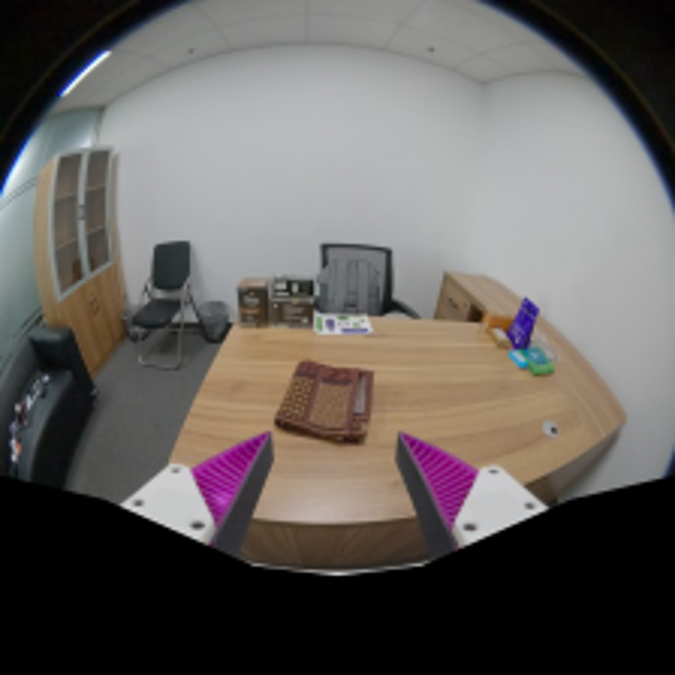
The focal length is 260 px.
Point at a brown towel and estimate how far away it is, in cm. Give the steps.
Pixel: (323, 402)
Opposite edges: (288, 394), (368, 408)
Size in the image = √((368 - 288)² + (408 - 394)²) = 81 px
Actual size ≈ 17.6 cm
Distance from the camera = focal length · actual size / size in the image = 260 · 17.6 / 81 = 56.5 cm
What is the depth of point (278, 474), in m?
0.424
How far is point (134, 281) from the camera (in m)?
1.804
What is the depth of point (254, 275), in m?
1.947
